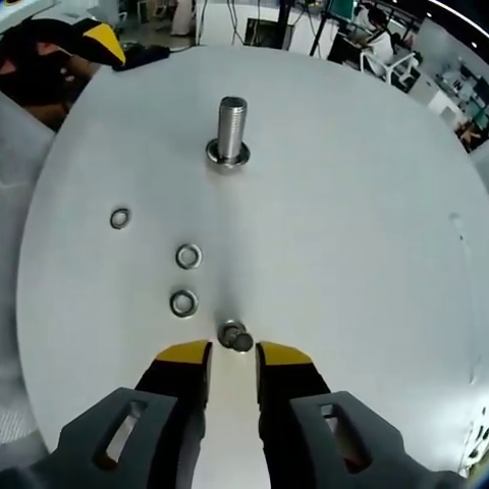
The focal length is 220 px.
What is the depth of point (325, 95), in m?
0.247
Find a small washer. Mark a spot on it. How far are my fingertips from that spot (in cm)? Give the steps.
Where the fingertips would meet: pixel (231, 347), depth ~ 12.5 cm
Small washer: pixel (182, 301), depth ~ 14.2 cm
Forward = object depth - fingertip depth = 14.2 - 12.5 = 1.7 cm
Right of the fingertips ~ -3.3 cm
Down from the fingertips ~ -2.6 cm
Total distance = sqrt(forward**2 + right**2 + down**2) = sqrt(1.7**2 + (-3.3)**2 + (-2.6)**2) = 4.5 cm
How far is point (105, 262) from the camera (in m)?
0.147
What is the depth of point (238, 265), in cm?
15.3
